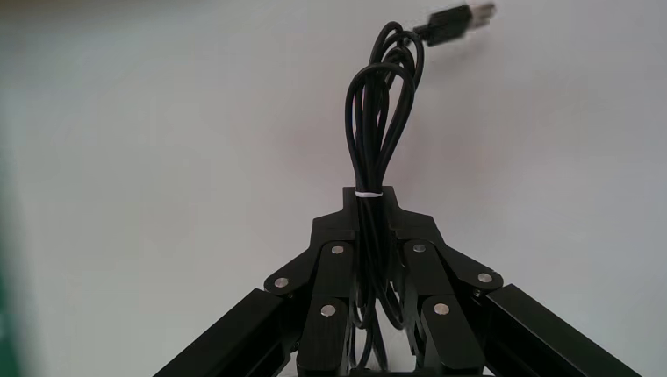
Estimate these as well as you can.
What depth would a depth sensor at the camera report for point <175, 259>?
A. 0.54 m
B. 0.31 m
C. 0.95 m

B. 0.31 m

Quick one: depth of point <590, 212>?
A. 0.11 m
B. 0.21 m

B. 0.21 m

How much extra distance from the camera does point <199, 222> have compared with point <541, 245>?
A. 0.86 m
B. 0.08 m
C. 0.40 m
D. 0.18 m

B. 0.08 m

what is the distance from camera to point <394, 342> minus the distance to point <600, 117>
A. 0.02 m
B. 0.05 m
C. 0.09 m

B. 0.05 m

